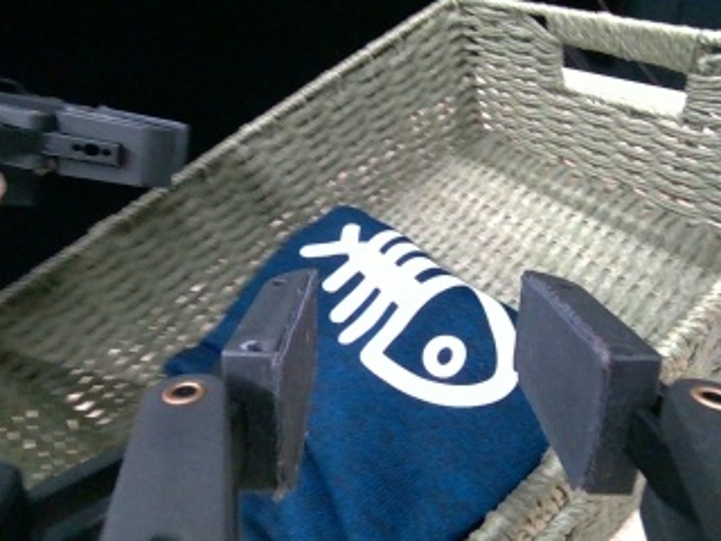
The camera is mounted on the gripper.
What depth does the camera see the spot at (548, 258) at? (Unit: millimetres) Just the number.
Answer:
313
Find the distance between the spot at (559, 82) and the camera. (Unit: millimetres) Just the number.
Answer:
317
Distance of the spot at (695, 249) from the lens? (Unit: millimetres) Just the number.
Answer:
282
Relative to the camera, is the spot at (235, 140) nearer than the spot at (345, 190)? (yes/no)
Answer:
Yes
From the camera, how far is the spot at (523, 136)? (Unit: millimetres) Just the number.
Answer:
379
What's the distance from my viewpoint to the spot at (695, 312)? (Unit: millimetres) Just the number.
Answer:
140
